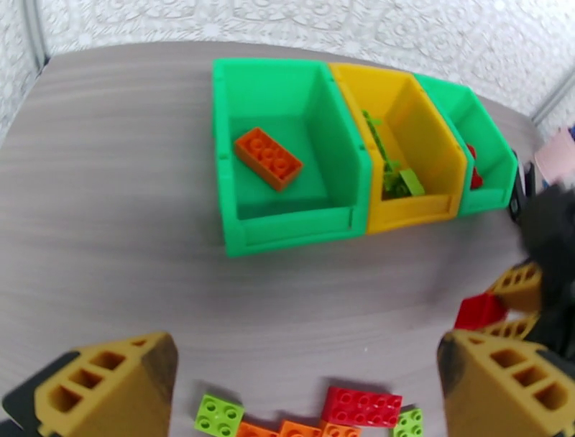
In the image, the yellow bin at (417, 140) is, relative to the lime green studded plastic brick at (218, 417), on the right.
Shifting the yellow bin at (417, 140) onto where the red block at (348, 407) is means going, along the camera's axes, 10.3 cm left, 24.1 cm down and 13.7 cm back.
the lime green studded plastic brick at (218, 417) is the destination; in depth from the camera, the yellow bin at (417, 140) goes closer
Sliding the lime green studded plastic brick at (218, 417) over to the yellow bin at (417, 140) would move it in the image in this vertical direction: up.
